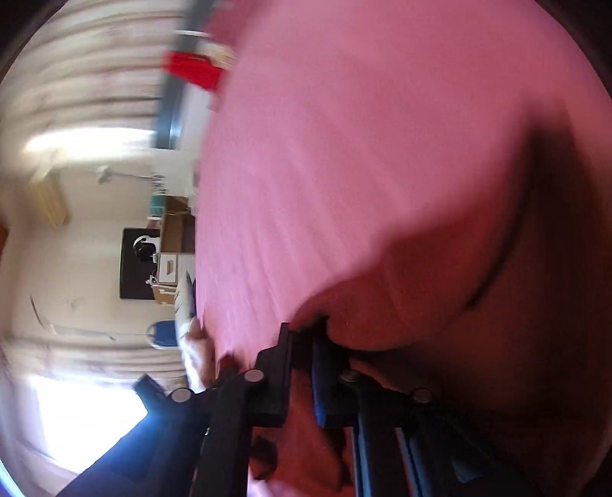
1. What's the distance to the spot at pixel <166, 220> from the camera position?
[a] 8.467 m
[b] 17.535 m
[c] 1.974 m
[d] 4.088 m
c
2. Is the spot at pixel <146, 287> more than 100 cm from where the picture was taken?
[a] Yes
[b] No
a
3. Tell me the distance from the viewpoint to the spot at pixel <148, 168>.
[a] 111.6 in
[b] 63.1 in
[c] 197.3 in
b
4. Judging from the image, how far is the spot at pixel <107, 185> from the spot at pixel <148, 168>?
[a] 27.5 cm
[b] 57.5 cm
b
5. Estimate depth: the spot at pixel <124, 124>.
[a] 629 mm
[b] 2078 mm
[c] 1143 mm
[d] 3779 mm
c
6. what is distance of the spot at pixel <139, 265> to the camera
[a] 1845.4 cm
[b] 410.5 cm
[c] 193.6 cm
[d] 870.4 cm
c
